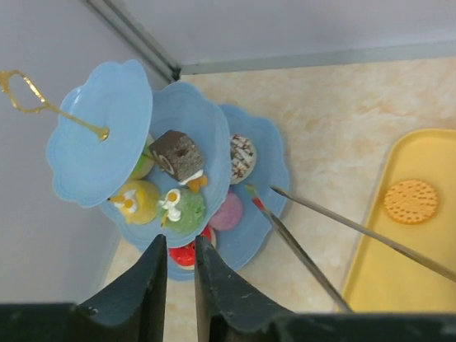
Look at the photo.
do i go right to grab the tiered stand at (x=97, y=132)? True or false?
False
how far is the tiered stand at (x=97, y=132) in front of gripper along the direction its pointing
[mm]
About 203 millimetres, forward only.
